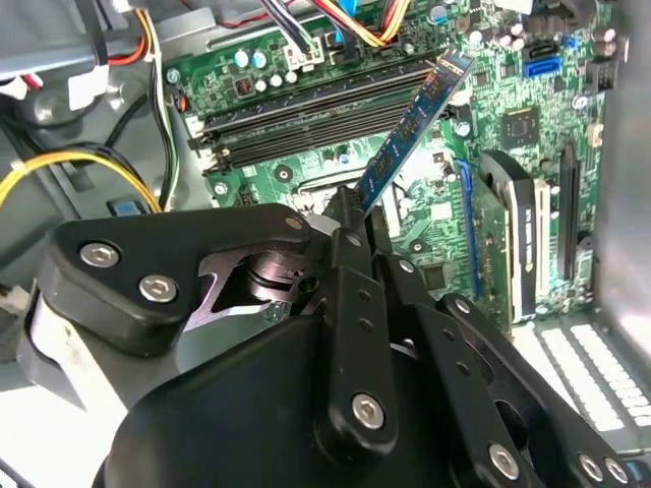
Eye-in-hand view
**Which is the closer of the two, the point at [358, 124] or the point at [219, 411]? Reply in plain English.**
The point at [219, 411] is the nearer one.

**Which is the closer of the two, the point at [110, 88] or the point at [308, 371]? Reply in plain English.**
The point at [308, 371] is the nearer one.

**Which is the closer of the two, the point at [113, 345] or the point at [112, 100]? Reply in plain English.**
The point at [113, 345] is the nearer one.

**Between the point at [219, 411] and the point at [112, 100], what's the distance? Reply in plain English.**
The distance is about 24.9 centimeters.

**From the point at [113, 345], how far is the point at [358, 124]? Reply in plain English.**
Looks like 19.9 centimeters.

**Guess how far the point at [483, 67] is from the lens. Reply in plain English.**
Maybe 22.3 centimeters.

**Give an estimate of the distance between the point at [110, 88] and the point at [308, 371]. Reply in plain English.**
Somewhere around 24.4 centimeters.

